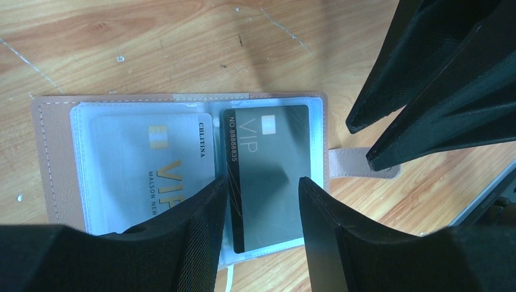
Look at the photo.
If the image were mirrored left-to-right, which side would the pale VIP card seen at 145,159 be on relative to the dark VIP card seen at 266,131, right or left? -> Right.
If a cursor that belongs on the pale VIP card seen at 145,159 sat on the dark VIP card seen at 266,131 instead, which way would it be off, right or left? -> Right.
